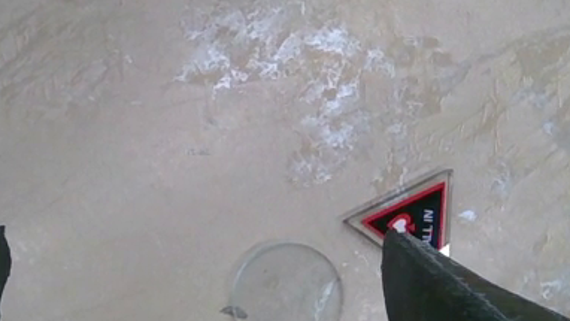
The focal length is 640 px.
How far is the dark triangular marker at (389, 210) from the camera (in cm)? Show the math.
True size ≈ 5.3 cm
Opposite edges: (357, 209), (448, 212)
Size in pixels = √((448 − 357)² + (212 − 209)²) = 91 px
Distance from the camera = focal length × true size / size in pixels = 640 × 5.3 / 91 = 37.3 cm
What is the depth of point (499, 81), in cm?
39.2
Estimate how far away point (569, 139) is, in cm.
39.4
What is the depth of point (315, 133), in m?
0.375
